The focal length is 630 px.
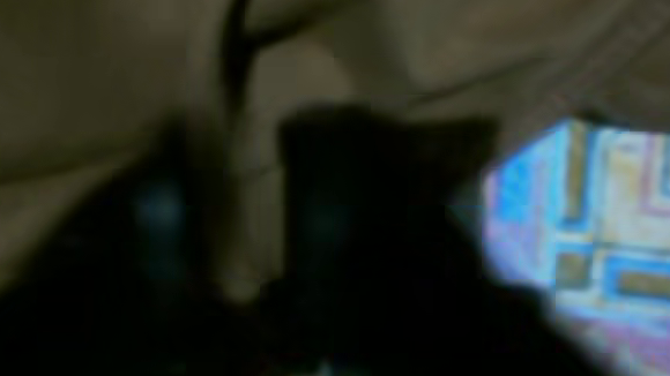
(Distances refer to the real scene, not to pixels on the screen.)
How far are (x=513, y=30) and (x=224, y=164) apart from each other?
0.165 feet

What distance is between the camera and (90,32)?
0.339 feet

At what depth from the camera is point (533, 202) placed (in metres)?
0.127

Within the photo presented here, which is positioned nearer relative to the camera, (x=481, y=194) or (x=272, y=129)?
(x=272, y=129)

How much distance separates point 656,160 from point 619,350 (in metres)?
0.038

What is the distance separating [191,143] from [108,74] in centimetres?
1.9

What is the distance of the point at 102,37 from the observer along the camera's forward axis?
0.339ft

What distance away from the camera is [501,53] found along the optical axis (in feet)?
0.332

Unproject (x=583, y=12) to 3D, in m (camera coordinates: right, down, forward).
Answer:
(0.037, -0.027, 0.099)

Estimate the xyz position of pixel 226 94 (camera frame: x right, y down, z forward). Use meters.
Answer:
(-0.018, -0.016, 0.102)

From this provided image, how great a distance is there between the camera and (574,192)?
12.8cm

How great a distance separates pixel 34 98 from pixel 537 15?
0.274 ft

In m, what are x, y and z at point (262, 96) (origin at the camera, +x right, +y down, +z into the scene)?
(-0.012, -0.015, 0.103)

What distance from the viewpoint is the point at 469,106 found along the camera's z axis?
0.350 feet

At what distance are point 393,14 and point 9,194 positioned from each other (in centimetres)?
7.2

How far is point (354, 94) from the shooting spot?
0.106m

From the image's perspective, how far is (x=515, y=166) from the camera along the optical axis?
127 millimetres

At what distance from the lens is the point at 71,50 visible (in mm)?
103
